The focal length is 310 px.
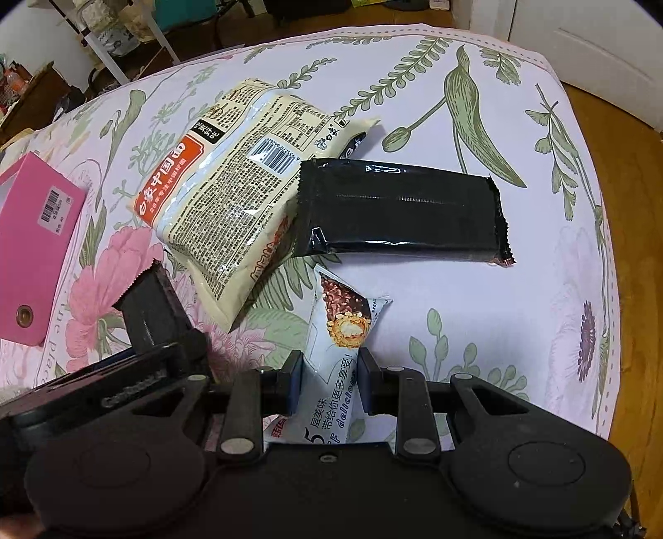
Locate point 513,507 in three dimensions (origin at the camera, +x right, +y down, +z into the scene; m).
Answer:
(0.031, 0.036, 0.034)

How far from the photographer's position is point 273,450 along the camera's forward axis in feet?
0.19

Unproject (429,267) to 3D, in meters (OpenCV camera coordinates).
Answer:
(0.061, -0.012, 0.177)

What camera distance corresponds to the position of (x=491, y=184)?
0.558 ft

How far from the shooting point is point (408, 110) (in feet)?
0.69

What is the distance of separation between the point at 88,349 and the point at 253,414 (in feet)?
0.82

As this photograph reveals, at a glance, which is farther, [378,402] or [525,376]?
[525,376]

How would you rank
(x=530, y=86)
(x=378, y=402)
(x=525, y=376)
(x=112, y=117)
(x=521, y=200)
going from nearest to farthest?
(x=378, y=402), (x=525, y=376), (x=521, y=200), (x=530, y=86), (x=112, y=117)

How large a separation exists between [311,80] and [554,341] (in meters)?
0.30

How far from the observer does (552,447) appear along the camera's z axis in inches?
1.77

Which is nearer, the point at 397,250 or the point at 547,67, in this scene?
the point at 397,250

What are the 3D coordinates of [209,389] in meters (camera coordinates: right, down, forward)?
(-0.037, 0.032, 0.090)

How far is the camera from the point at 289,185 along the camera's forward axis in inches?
6.96

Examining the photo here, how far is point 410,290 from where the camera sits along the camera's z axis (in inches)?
6.96

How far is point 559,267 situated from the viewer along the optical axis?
0.16 meters

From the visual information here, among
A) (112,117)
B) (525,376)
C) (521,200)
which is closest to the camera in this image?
(525,376)

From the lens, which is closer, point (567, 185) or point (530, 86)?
point (567, 185)

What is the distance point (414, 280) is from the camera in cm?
17.8

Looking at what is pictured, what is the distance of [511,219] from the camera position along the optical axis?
0.573 feet

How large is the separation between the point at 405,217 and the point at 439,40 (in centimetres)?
26.1

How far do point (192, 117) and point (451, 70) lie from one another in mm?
269

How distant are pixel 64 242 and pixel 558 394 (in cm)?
49.3

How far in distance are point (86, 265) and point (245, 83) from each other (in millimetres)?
234
